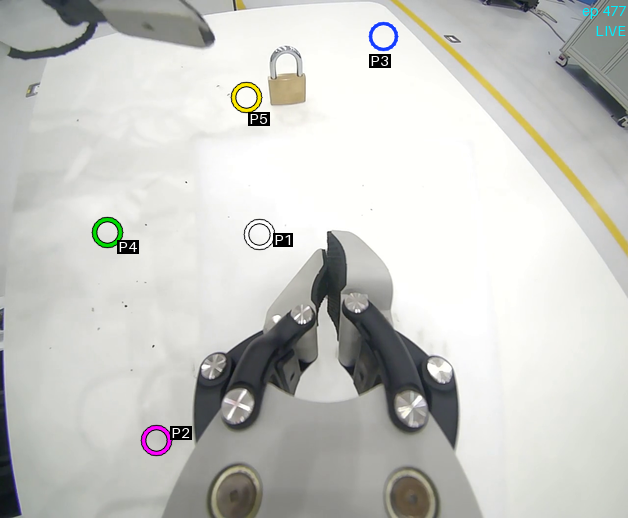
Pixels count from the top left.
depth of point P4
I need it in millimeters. approx. 206 mm
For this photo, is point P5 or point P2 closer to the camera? point P2
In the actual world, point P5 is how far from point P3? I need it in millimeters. approx. 284 mm
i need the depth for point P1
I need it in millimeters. approx. 219 mm
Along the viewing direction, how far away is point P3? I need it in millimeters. approx. 399 mm
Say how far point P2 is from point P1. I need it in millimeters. approx. 176 mm
